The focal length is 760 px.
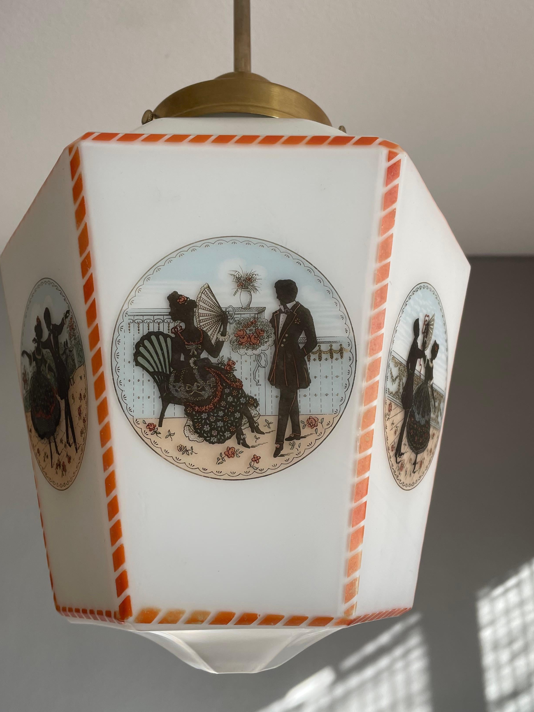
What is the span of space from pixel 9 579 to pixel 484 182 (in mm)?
1292

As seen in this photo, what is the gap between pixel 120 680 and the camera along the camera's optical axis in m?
1.61

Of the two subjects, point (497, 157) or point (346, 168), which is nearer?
point (346, 168)

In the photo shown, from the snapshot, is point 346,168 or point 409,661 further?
point 409,661

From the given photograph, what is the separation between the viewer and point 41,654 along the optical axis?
161 centimetres

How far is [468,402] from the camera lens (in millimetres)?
1777

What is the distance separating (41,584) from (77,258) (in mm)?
1295

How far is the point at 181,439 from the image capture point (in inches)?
20.3

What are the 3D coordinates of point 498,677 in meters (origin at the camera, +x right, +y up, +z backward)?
(0.50, -0.69, -1.63)

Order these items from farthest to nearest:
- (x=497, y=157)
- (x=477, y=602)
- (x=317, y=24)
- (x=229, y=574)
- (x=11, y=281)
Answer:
(x=477, y=602), (x=497, y=157), (x=317, y=24), (x=11, y=281), (x=229, y=574)

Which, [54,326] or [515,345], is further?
[515,345]

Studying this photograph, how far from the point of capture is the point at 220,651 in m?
0.56

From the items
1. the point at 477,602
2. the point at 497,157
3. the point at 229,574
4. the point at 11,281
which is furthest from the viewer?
the point at 477,602

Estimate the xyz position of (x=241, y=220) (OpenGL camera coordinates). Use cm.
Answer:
(-2, 9, -52)

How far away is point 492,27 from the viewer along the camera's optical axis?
3.44 feet

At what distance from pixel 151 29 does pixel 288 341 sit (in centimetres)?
70

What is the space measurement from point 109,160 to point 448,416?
1399 mm

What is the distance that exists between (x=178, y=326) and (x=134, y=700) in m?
1.34

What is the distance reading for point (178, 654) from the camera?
0.63 m

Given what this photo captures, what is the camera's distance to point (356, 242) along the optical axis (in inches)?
20.6

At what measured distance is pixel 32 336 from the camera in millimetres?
611

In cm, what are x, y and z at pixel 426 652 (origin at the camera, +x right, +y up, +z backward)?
(35, -64, -164)

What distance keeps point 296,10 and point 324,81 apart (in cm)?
17
